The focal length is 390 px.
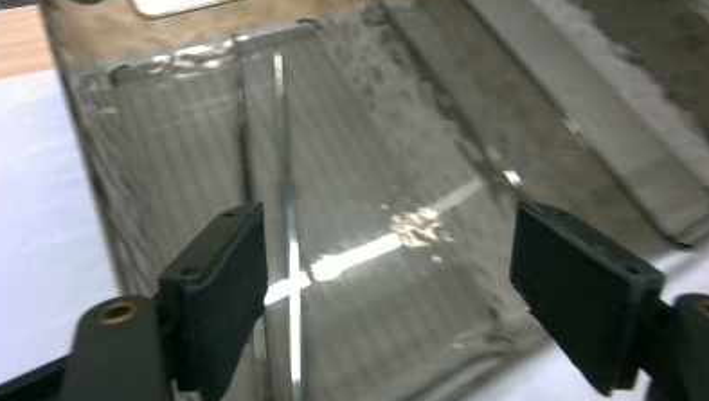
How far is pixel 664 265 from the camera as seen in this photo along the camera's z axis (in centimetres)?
24.2

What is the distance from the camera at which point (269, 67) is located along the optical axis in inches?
10.88

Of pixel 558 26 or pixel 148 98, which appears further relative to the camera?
pixel 558 26

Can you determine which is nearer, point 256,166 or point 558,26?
point 256,166

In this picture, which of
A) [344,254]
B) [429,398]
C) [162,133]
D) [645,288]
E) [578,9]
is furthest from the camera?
[578,9]

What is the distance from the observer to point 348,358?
0.644ft

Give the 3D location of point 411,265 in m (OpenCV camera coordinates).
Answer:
(0.032, 0.037, 0.222)

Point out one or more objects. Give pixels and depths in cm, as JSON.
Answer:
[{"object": "chopsticks", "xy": [288, 216], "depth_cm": 22.7}]

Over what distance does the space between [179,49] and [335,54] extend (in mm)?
109

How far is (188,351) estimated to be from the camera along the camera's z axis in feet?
0.218

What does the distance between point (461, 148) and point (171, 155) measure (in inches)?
6.65

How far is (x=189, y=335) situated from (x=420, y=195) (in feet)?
0.627

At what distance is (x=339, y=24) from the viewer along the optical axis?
0.856ft

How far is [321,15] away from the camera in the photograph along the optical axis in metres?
0.282

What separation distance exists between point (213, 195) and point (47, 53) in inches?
7.10

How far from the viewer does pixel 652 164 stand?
0.907 feet

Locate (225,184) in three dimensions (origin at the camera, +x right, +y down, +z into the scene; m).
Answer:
(-0.076, -0.010, 0.232)

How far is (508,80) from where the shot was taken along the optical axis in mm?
207
